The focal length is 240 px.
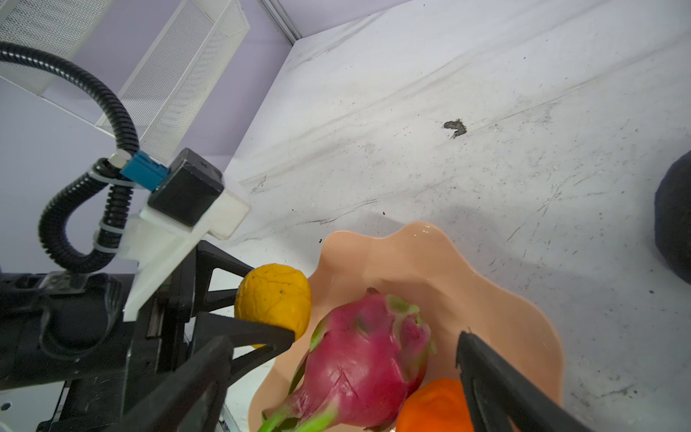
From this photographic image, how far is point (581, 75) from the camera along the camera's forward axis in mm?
251

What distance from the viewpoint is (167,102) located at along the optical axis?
16.29 inches

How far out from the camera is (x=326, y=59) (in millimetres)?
552

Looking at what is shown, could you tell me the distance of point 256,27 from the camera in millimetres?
648

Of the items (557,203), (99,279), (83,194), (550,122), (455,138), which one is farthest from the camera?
(455,138)

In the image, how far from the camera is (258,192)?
0.49 metres

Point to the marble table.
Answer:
(486, 112)

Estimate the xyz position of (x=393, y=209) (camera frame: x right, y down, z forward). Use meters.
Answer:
(0.067, 0.001, 0.309)

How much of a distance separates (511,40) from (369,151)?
0.728 feet

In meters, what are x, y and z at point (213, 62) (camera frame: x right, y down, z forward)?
(-0.247, -0.267, 0.470)

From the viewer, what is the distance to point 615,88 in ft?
0.76

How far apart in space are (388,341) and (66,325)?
19.1cm

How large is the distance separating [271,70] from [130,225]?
68.1 centimetres

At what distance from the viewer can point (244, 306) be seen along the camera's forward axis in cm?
19.1

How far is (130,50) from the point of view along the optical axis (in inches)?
18.51

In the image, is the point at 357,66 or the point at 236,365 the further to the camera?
the point at 357,66

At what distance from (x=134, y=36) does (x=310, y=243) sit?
1.702 feet

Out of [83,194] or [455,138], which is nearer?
[83,194]
